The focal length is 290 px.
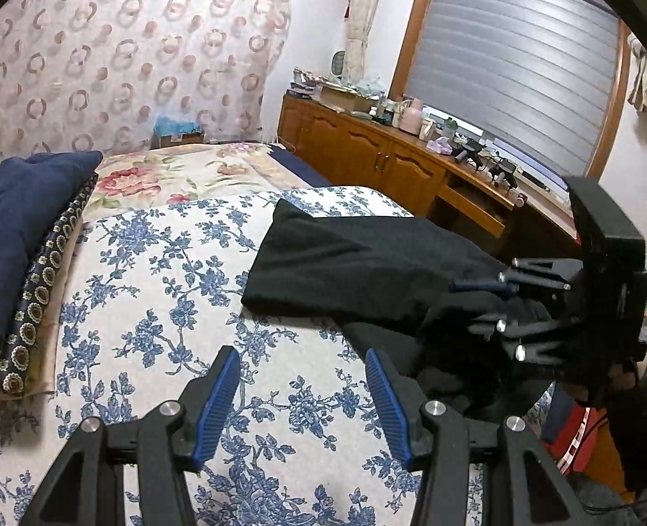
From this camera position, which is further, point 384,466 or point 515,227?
point 515,227

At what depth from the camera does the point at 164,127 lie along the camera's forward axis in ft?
5.090

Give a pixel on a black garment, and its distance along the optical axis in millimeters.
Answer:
[354,267], 275 millimeters

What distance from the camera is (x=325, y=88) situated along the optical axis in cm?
169.4

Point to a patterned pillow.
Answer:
[42,304]

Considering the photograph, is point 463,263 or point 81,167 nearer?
point 81,167

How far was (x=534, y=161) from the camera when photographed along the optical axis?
124.0cm

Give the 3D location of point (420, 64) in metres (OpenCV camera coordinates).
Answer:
(0.701, -1.398, 1.566)

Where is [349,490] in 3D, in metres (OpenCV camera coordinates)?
(0.020, 0.148, 0.143)

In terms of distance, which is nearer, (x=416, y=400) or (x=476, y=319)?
(x=416, y=400)

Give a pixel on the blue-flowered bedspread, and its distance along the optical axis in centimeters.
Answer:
(159, 304), 22.3 centimeters

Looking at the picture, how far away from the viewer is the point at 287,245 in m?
0.299

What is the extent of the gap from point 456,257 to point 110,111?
203.5cm

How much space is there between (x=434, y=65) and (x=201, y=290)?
2055 millimetres

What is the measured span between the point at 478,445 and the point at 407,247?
348 millimetres

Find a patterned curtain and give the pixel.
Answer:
(120, 62)

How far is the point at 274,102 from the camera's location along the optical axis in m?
2.028

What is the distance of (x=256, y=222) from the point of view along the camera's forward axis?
0.364 m

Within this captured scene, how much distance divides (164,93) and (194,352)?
1.993 metres

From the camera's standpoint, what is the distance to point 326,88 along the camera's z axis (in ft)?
5.542

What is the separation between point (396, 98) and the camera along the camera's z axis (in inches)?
69.62

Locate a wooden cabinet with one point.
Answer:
[380,160]
